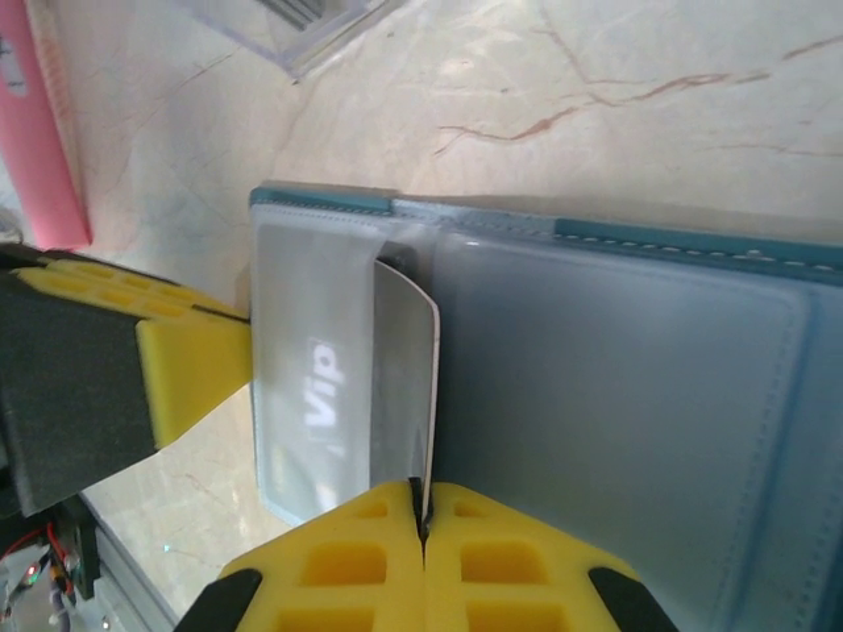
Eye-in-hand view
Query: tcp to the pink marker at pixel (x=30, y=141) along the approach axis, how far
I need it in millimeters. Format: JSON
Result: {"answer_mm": 188}
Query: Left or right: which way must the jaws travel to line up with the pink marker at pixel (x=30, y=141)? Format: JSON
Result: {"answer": "left"}
